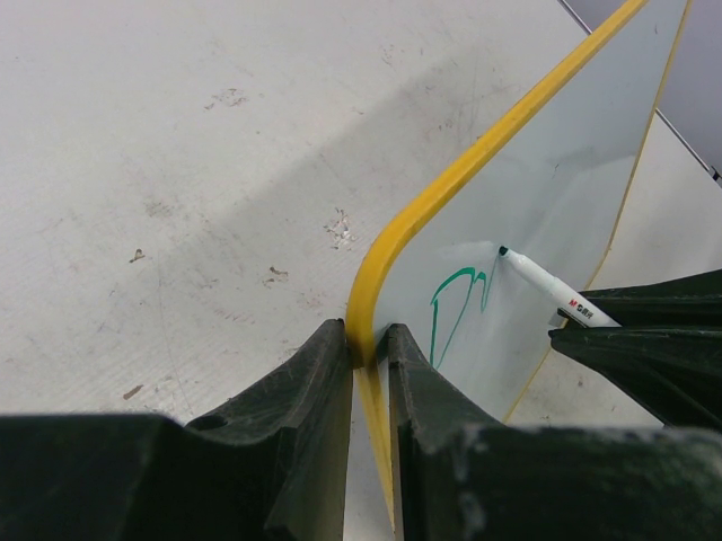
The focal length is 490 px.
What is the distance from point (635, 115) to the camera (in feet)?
1.07

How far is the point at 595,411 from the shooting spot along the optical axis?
1.439ft

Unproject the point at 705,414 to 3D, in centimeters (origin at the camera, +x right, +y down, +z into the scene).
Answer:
(15.2, 6.3, 20.5)

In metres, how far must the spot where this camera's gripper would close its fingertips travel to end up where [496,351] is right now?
0.15

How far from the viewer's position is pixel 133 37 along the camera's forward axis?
400 mm

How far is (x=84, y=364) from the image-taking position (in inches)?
12.03

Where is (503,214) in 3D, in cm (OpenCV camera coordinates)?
(5.7, -2.2, 19.3)

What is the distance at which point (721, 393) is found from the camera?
0.642ft

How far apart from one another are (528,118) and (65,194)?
30.7 cm

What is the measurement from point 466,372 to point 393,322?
0.11 metres

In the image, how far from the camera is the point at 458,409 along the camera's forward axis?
81 millimetres

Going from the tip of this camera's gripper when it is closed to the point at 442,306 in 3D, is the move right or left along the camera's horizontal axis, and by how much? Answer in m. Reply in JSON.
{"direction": "right", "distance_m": 0.028}

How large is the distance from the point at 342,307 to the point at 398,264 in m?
0.25

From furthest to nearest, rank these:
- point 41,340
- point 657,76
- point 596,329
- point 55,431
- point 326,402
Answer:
point 657,76, point 41,340, point 596,329, point 326,402, point 55,431

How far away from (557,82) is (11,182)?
0.34 m

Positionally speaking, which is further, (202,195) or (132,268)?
(202,195)

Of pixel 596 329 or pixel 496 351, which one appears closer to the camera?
pixel 596 329

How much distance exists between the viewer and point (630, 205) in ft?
1.85

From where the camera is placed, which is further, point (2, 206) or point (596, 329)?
point (2, 206)

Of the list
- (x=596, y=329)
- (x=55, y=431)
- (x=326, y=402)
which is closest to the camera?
(x=55, y=431)

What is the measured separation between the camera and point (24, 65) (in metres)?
0.36

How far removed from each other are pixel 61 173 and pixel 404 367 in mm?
333

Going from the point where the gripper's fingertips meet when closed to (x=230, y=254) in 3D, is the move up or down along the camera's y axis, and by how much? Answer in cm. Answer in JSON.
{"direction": "up", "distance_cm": 3.1}

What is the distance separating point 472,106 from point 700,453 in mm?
536

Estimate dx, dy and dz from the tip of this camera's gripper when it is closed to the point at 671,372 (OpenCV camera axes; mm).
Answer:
(133, 26, 55)

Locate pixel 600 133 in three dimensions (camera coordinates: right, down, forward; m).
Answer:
(0.138, -0.079, 0.273)

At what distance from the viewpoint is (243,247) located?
0.37m
